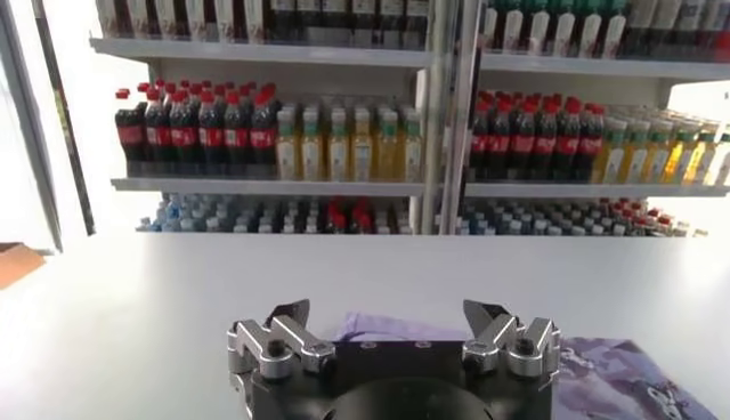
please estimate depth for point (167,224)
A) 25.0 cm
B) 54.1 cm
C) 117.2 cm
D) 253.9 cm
C)
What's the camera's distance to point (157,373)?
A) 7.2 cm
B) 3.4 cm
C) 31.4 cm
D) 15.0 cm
C)
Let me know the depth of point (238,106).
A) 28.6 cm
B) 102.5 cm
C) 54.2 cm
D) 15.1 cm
B)
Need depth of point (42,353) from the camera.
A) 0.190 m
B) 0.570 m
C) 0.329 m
C)
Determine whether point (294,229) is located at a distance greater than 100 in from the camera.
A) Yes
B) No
B)
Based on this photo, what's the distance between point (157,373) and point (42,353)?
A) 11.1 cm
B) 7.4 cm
A)
